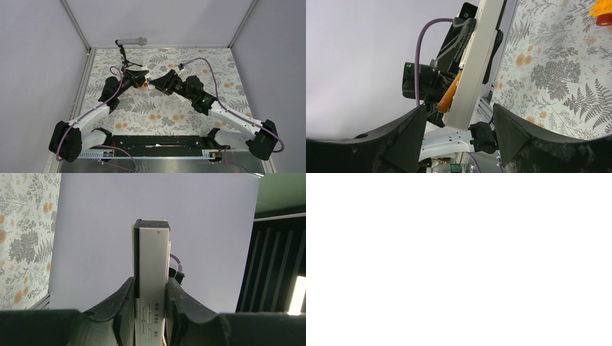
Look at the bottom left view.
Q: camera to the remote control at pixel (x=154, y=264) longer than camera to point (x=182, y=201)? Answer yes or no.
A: No.
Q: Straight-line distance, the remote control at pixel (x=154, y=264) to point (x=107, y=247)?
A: It's about 71cm.
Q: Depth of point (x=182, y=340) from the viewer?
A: Point (x=182, y=340) sits about 6cm away.
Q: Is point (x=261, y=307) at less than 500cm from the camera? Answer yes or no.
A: Yes.
